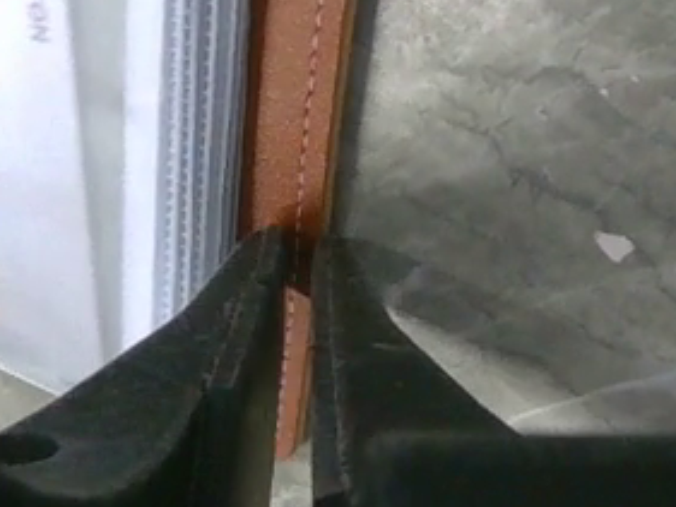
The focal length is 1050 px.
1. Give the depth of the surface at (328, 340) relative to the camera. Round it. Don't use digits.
Eleven centimetres
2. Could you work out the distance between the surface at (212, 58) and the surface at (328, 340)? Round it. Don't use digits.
Five centimetres
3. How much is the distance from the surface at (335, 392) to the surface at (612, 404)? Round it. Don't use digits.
Seven centimetres
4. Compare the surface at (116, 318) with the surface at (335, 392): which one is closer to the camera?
The surface at (335, 392)
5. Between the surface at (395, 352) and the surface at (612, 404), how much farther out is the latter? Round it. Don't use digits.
Five centimetres
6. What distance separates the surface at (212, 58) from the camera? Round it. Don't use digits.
Fourteen centimetres
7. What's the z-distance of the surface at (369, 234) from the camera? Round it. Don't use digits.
Fifteen centimetres
